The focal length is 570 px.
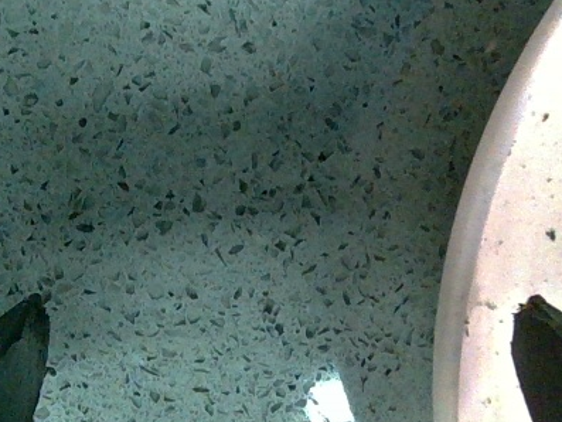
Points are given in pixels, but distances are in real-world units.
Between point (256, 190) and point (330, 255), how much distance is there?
0.021 meters

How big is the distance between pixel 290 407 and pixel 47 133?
0.075 meters

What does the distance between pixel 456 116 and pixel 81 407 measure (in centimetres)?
9.7

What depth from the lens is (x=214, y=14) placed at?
10.8 cm

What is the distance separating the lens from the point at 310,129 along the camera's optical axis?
0.375ft

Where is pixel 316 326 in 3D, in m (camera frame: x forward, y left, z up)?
(0.120, -0.007, -0.024)

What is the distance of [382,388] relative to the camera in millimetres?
124

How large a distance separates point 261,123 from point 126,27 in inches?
1.26

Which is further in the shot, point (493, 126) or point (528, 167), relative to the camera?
point (528, 167)

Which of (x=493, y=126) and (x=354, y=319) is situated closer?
(x=493, y=126)

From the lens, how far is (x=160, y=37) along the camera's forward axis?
0.349 feet

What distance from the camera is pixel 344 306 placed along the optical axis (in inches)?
4.74

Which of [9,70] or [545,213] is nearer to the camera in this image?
[9,70]

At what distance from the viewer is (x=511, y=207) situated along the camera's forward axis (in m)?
0.121

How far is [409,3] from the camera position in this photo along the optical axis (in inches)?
4.52

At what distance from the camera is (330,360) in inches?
4.79

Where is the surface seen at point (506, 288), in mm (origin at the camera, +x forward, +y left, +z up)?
(124, -47, -16)

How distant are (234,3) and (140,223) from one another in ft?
0.153

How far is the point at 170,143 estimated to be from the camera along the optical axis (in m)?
0.110

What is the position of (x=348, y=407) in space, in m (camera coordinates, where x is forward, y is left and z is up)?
(0.124, -0.014, -0.042)

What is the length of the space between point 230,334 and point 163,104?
0.049 metres
